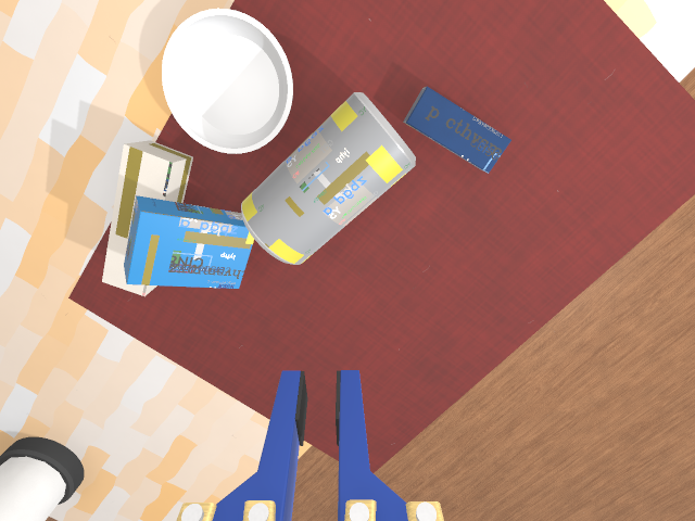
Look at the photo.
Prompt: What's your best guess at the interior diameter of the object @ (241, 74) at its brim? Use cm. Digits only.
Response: 8.8

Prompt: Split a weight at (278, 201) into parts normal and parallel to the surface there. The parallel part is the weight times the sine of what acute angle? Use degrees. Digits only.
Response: 28

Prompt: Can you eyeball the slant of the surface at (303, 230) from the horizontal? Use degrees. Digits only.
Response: 20

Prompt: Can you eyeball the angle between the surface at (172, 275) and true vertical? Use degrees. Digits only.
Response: 56

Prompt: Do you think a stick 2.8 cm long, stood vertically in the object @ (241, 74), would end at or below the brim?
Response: no

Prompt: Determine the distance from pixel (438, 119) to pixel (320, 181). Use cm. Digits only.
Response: 10.0

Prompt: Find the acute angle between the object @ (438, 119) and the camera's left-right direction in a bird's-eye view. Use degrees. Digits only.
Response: 29

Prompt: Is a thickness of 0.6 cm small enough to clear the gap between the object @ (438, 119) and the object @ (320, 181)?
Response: yes

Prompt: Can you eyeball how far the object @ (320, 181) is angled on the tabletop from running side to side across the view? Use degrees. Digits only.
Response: 42

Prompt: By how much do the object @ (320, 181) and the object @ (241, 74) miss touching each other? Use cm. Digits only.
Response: 2.0

